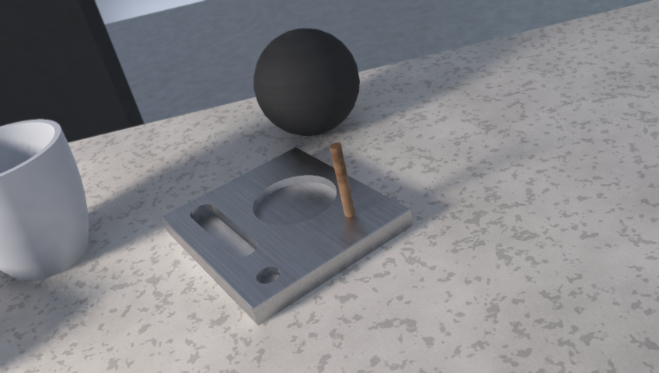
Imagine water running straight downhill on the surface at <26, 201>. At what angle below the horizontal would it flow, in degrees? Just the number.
87
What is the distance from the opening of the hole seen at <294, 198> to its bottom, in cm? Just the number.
0.5
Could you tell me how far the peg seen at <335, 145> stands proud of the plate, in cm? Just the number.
3.8
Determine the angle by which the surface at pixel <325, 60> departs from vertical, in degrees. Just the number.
39
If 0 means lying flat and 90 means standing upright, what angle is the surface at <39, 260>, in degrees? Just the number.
71
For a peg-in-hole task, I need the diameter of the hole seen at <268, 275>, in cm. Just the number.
1.1
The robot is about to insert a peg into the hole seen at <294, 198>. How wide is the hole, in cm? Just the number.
4.5
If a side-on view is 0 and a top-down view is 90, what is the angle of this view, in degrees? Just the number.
32
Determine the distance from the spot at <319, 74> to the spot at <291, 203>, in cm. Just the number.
8.1
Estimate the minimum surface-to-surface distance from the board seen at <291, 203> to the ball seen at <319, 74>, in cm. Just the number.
1.3
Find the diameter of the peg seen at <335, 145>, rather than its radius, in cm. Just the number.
0.5
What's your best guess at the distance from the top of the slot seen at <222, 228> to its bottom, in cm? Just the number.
0.8
